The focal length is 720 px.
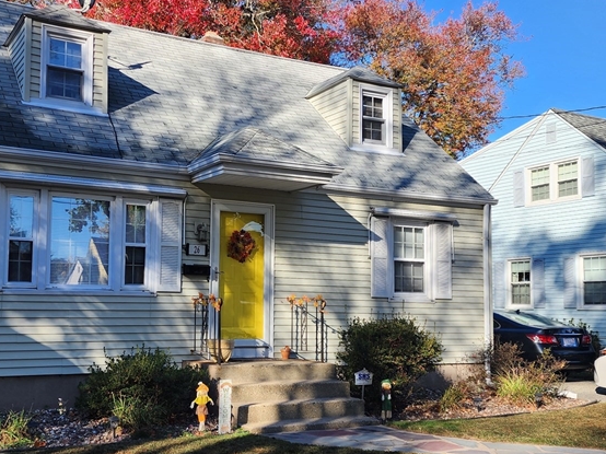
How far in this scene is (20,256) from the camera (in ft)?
30.1

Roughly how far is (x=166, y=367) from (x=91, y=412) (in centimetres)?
110

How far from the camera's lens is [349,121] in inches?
515

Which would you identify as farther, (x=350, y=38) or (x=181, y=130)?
(x=350, y=38)

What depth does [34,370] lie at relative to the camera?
29.4 ft

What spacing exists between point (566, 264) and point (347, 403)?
13.2 metres

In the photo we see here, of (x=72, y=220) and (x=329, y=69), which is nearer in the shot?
(x=72, y=220)

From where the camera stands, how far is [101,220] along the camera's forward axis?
983 cm

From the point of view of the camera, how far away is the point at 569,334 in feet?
48.6

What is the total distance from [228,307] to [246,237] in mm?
1104

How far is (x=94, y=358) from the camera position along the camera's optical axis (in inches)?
371

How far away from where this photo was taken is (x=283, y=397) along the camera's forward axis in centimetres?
939

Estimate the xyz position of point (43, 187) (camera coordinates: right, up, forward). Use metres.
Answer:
(-3.48, 0.53, 9.34)

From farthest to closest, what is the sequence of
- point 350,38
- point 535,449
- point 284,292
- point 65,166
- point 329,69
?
point 350,38 → point 329,69 → point 284,292 → point 65,166 → point 535,449

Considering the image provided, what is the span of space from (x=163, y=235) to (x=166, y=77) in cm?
342

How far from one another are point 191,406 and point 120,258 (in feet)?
8.01

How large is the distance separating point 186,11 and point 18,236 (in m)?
14.4

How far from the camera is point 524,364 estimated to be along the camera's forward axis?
12.6 m

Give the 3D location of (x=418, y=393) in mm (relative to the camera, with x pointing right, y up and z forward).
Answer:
(1833, -2674, 11660)

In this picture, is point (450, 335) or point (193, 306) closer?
point (193, 306)

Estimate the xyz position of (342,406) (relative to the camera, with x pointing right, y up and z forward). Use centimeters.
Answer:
(51, -236, 943)

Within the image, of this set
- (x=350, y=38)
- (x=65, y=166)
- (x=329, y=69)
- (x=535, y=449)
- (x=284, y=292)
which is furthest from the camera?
(x=350, y=38)

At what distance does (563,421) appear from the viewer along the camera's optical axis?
32.6 ft
